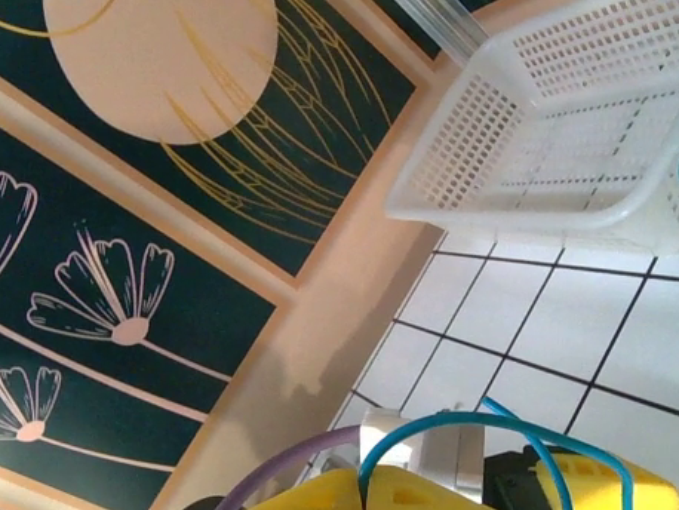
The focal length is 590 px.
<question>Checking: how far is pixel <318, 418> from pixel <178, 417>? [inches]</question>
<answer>Looks like 7.2 in.</answer>
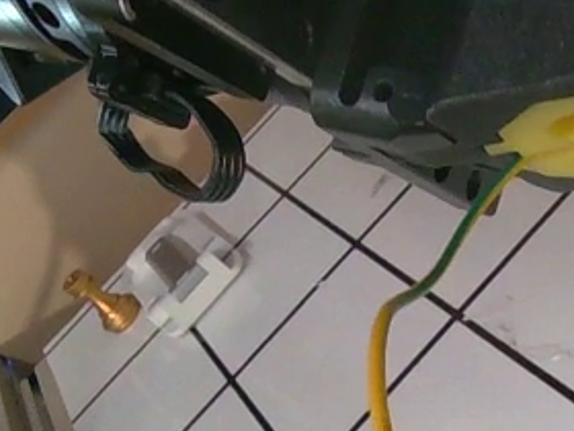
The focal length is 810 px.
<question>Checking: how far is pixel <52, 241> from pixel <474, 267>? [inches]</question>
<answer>Looks like 16.0 in.</answer>
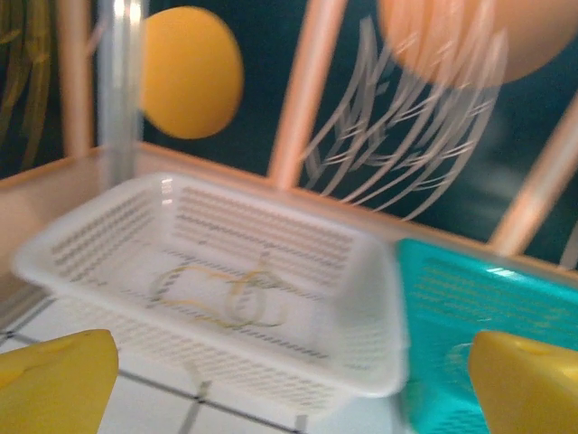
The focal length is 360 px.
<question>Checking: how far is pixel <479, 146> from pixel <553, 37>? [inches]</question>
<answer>Looks like 5.6 in.</answer>
